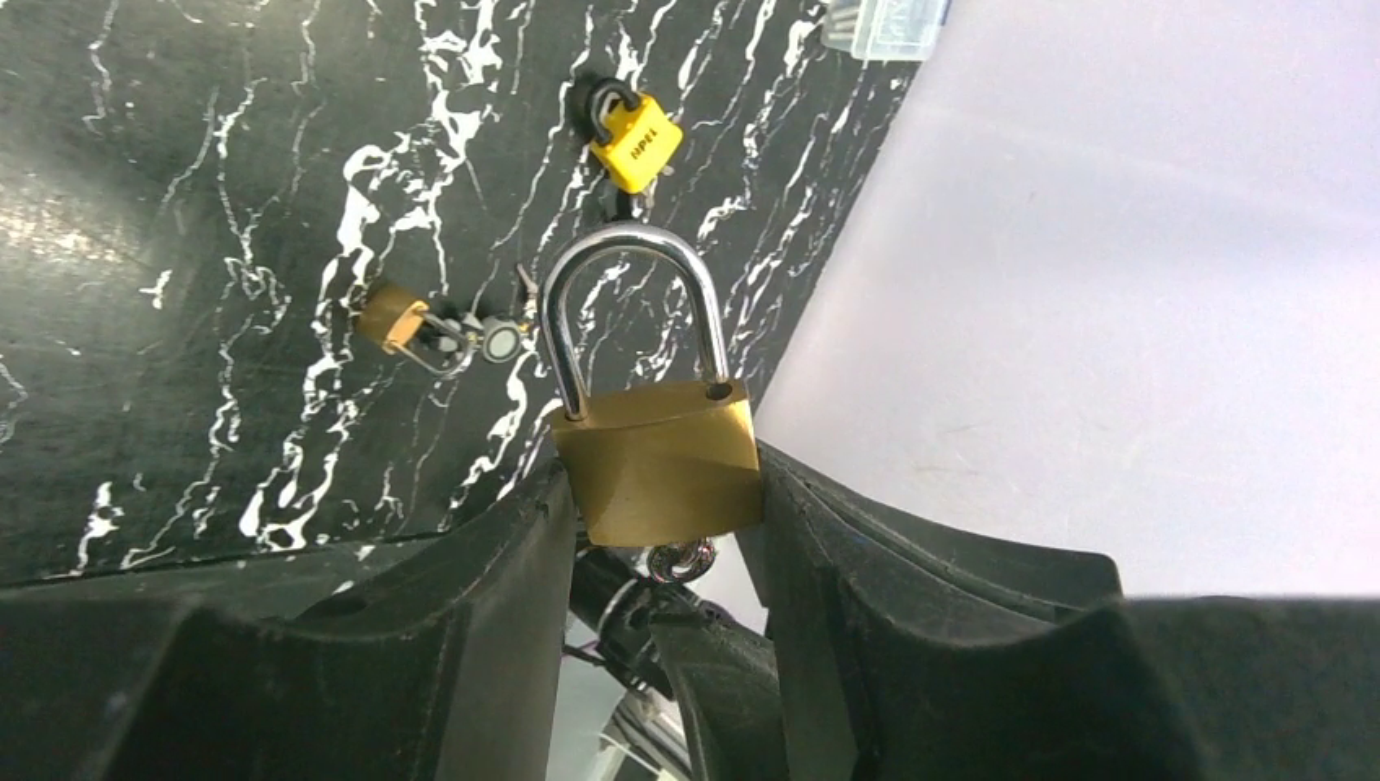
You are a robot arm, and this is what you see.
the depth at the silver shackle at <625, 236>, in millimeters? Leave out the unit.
137
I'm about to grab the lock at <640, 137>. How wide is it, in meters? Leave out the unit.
0.061
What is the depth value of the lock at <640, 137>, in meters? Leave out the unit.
0.408
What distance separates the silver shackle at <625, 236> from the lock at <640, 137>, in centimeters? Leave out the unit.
29.7
